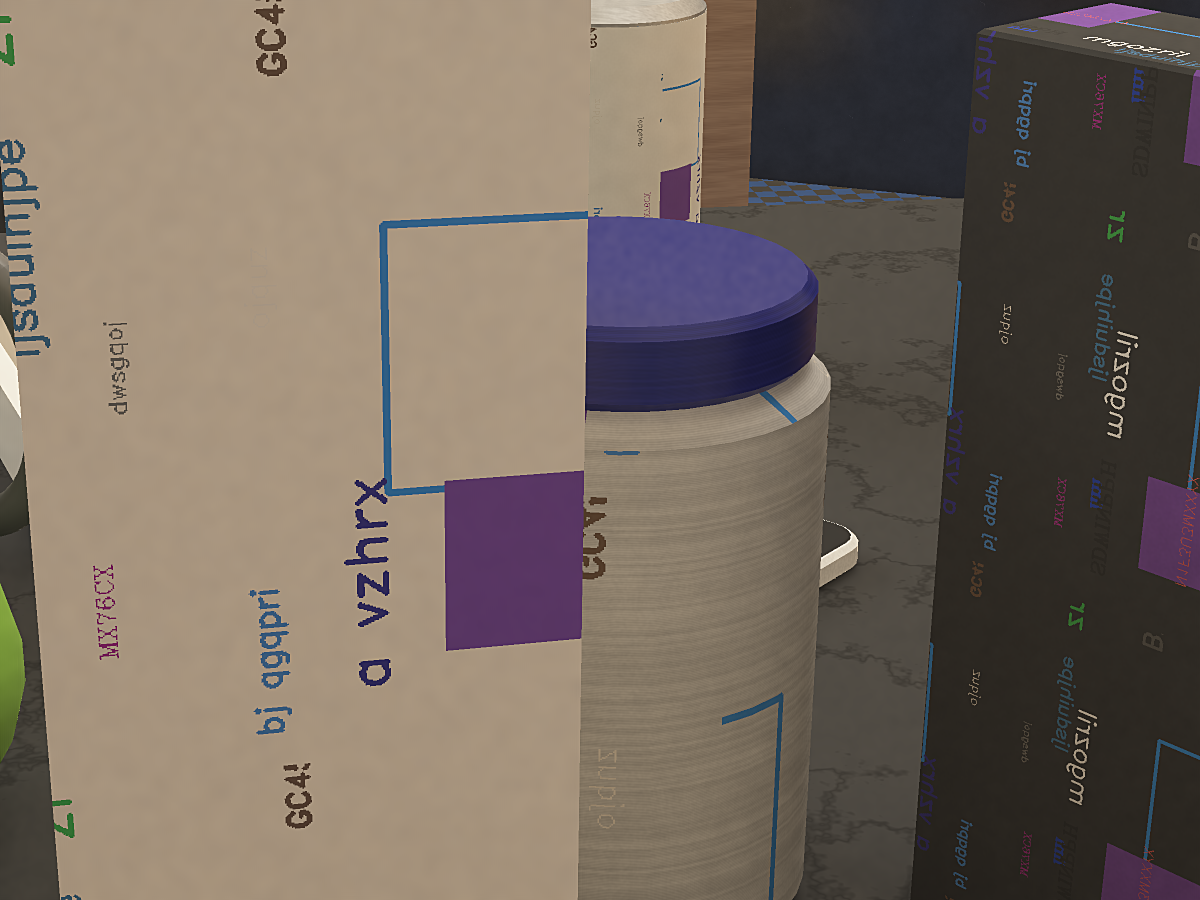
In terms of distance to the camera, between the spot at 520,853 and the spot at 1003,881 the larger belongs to the spot at 1003,881.
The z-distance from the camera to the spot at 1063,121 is 37 cm.
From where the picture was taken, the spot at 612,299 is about 39 cm away.
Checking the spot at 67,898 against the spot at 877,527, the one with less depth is the spot at 67,898.
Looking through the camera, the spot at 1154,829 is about 40 cm away.
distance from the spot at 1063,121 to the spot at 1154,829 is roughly 12 cm
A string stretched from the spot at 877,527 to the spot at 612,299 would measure 25 cm.
